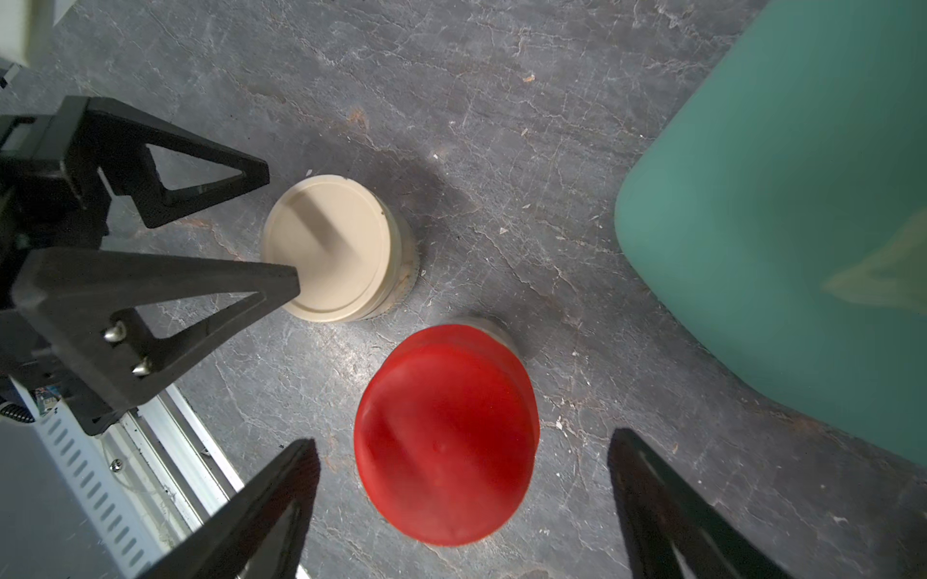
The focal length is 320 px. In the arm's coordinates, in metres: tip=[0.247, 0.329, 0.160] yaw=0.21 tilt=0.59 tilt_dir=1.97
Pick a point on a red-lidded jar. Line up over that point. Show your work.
Red-lidded jar: at (447, 431)
Spot straight below the gripper: (463, 446)
Error right in the picture ≈ -0.005 m
Error up in the picture ≈ 0.003 m
Picture right, in the arm's axes = (cos(yaw), sin(yaw)) = (cos(0.21), sin(0.21)) = (0.978, 0.208)
Picture up, in the arm's axes = (-sin(yaw), cos(yaw)) = (-0.208, 0.978)
Move = error right · picture right + error up · picture up = -0.005 · (0.978, 0.208) + 0.003 · (-0.208, 0.978) = (-0.006, 0.002) m
Goal = tip + move = (0.247, 0.329) + (-0.006, 0.002) = (0.241, 0.331) m
Length of the move = √((-0.006)² + 0.002²) = 0.006 m
Lined up before the move (within 0.02 m)? 0.006 < 0.02, so yes
